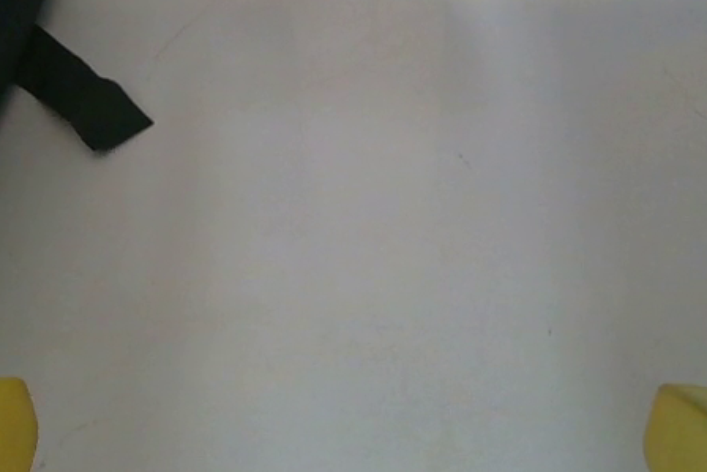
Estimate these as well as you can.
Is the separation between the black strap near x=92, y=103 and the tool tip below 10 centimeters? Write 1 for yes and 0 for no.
0
